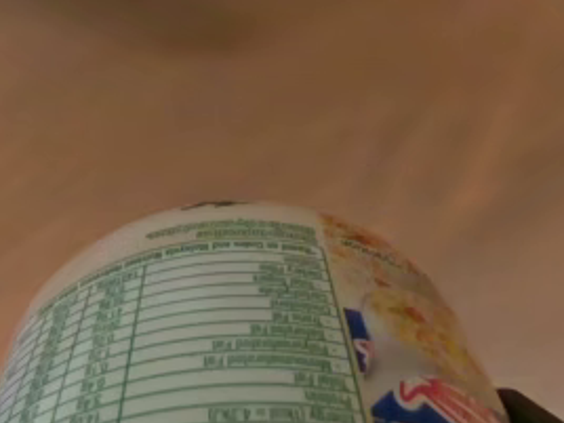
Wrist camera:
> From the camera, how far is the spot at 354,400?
Roughly 2.5 inches.
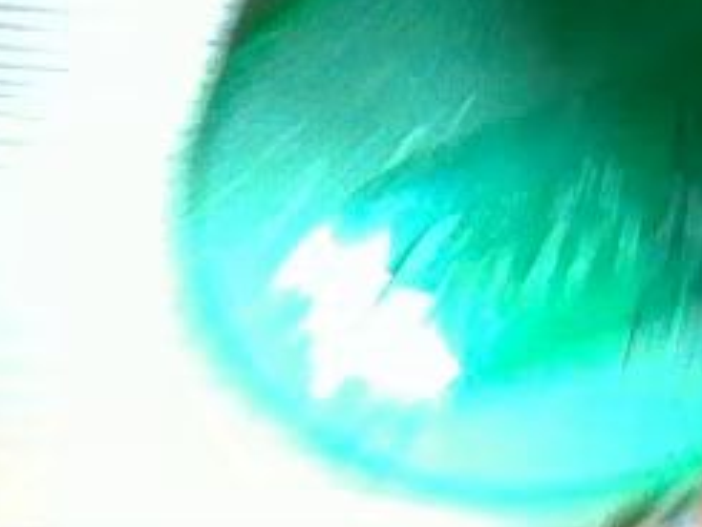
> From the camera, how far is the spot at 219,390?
Roughly 8.2 inches.
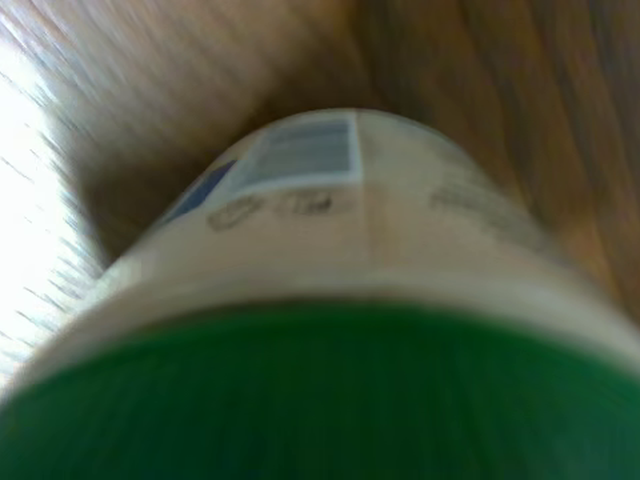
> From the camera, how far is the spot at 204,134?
Roughly 3.2 inches.
